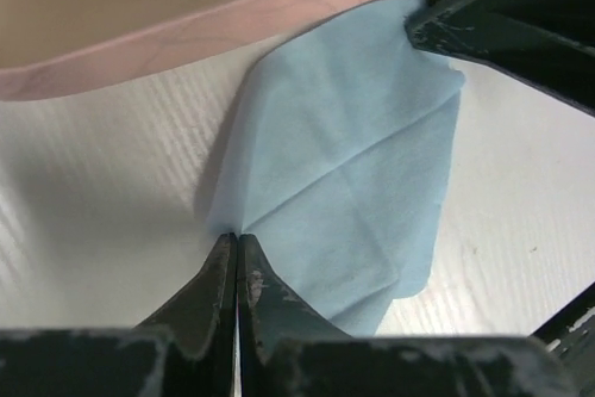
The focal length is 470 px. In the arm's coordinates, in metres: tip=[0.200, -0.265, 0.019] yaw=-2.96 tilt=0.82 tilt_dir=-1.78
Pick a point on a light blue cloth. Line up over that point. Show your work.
Light blue cloth: pixel (336, 166)
Spot straight below the gripper: (225, 236)
Error right in the image ≈ 0.042 m
Error up in the image ≈ 0.023 m
Image right, in the arm's axes = (cos(yaw), sin(yaw)) = (cos(-2.96), sin(-2.96)) = (-0.984, -0.181)
Image up, in the arm's axes = (-sin(yaw), cos(yaw)) = (0.181, -0.984)
Move = error right × image right + error up × image up = 0.042 × (-0.984, -0.181) + 0.023 × (0.181, -0.984) = (-0.037, -0.030) m
Goal = tip + move = (0.200, -0.265) + (-0.037, -0.030) = (0.163, -0.295) m
Distance to move = √((-0.037)² + (-0.030)²) = 0.048 m
Lined up before the move (within 0.02 m)? 0.048 ≥ 0.02, so no
